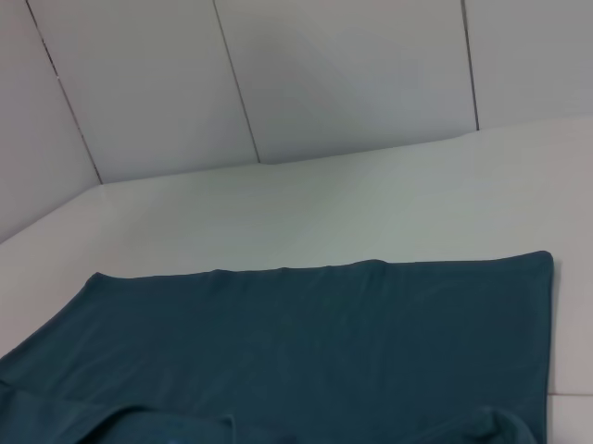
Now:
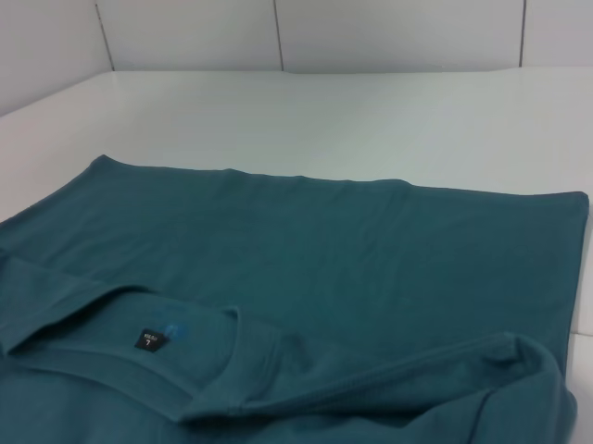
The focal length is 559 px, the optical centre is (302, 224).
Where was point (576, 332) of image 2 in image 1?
[554, 393]
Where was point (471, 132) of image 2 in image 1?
[438, 202]
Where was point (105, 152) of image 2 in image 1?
[99, 269]
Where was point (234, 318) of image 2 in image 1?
[230, 427]
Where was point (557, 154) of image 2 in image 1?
[519, 213]
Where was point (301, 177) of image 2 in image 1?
[284, 268]
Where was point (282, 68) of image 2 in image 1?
[258, 160]
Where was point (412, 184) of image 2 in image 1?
[388, 262]
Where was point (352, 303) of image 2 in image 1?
[342, 393]
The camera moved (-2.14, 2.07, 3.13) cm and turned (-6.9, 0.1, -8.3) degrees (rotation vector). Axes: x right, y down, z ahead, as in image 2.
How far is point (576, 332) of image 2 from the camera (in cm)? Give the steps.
Same point in image 1: (554, 393)
Lens distortion: small
Without the rotation = (554, 393) rotated by (6.9, -0.1, 8.3) degrees = (523, 355)
Disparity in x = 523 - 576 = -53 px
Pixels from centre = 523 - 302 = 221 px
Depth = (focal length * move right - pixels from centre * move ahead) / disparity = (559 * (-2.14) - 221 * 3.13) / (-53) = (-1196.26 - 691.73) / (-53) = -1887.99 / (-53) = 35.6 cm
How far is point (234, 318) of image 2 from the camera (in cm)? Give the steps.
Same point in image 1: (230, 427)
Lens distortion: small
Without the rotation = (230, 427) rotated by (6.9, -0.1, 8.3) degrees = (209, 342)
Disparity in x = 209 - 234 = -25 px
Pixels from centre = 209 - 302 = -93 px
Depth = (focal length * move right - pixels from centre * move ahead) / disparity = (559 * (-2.14) - (-93) * 3.13) / (-25) = (-1196.26 - (-291.09)) / (-25) = -905.17 / (-25) = 36.2 cm
